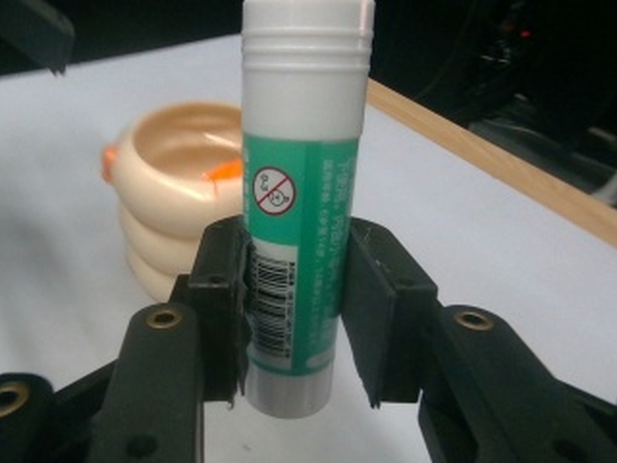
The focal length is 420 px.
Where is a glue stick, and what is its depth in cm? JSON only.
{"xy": [307, 35], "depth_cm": 7.3}
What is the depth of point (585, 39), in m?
1.520
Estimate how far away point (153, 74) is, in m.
0.495
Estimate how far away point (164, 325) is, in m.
0.068
